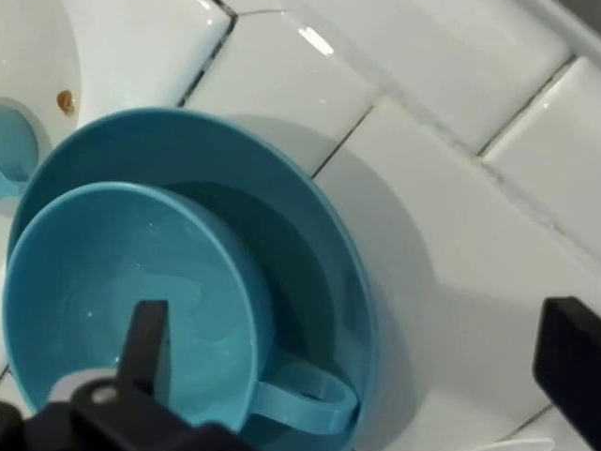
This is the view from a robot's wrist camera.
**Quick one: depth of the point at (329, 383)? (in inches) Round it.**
9 inches.

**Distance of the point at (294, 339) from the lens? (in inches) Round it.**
10 inches.

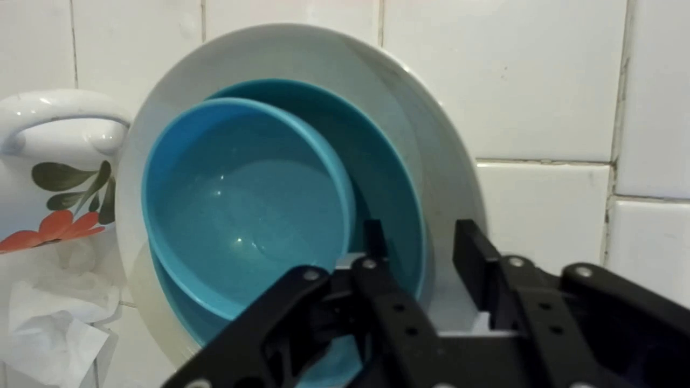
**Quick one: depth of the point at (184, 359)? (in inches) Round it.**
9 inches.

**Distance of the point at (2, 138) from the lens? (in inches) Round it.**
7 inches.

